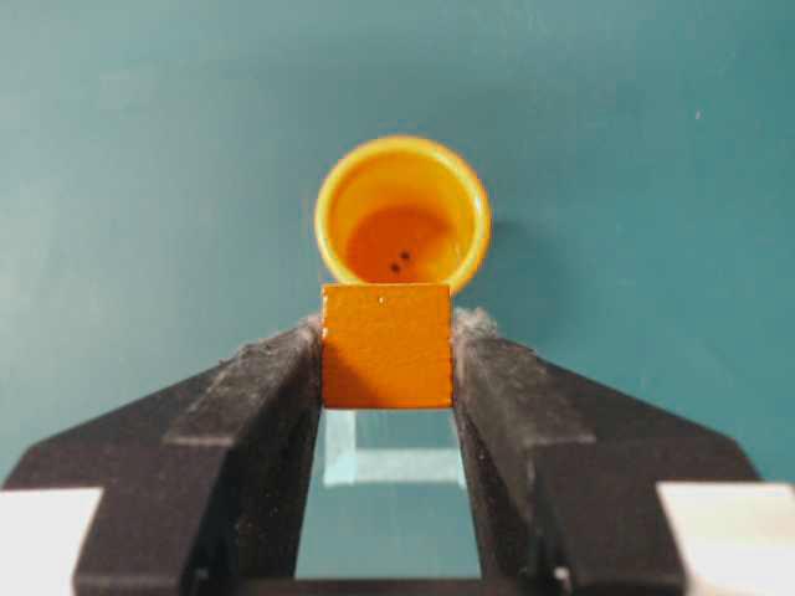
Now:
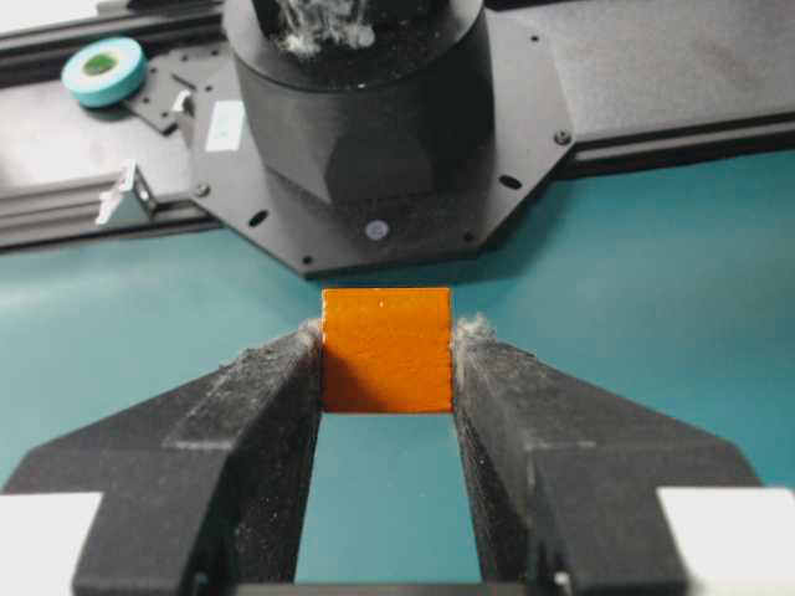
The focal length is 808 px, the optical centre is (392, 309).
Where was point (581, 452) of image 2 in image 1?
on the gripper
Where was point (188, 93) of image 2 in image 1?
out of view
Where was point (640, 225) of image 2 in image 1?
out of view
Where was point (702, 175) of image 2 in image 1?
out of view
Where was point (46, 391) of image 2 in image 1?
out of view
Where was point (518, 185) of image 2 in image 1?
out of view
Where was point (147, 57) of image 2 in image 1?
out of view
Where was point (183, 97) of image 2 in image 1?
out of view
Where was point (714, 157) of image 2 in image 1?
out of view
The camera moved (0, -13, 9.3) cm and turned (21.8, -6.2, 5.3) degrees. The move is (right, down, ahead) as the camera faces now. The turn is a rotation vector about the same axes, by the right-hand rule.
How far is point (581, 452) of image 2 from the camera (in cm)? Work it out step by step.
Match in image 1: it moves with the camera, so can't triangulate
Estimated depth ~ 8.4 cm
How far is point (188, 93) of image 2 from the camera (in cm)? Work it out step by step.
Match in image 1: out of view, so can't triangulate
Estimated depth ~ 42.3 cm
